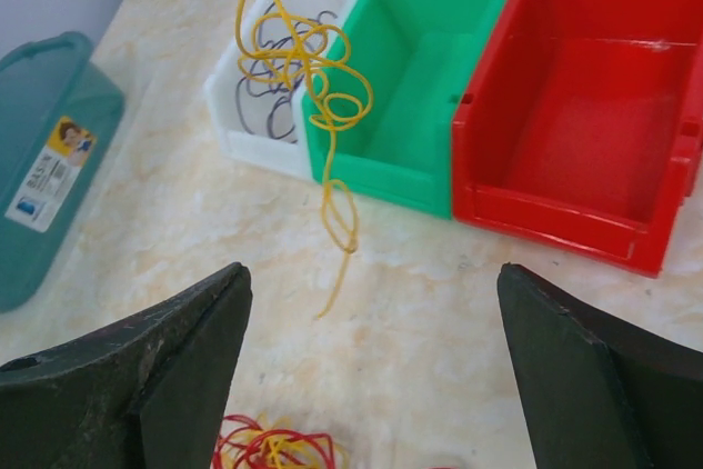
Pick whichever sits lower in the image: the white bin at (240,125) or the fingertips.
the fingertips
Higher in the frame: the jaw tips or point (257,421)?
the jaw tips
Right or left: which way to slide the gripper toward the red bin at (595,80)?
right
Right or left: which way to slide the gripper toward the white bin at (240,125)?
left
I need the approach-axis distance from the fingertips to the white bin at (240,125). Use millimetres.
250 millimetres
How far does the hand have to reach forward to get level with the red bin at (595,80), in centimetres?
20.0 centimetres
